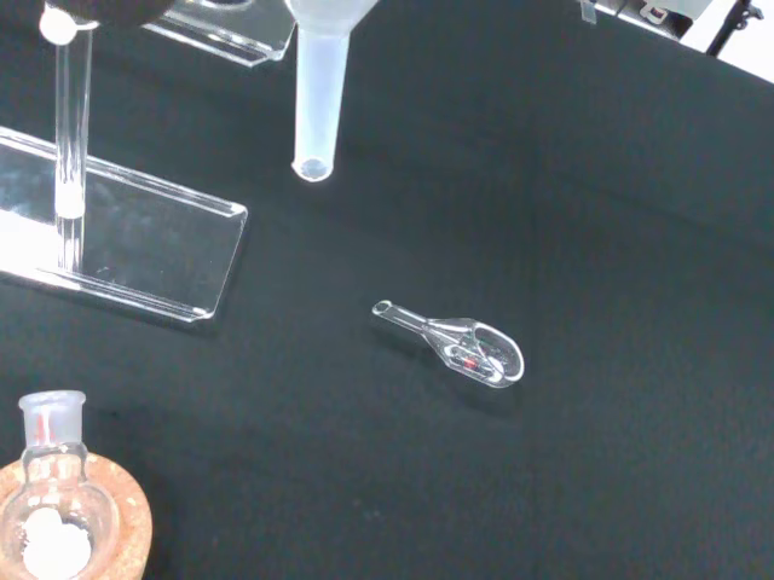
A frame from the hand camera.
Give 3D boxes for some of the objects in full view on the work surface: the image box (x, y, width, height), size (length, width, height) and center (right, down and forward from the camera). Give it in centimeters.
clear glass scoop: [372, 301, 153, 87], [10.5, 3.0, 2.0], [4.1, 3.4, 48.3] cm

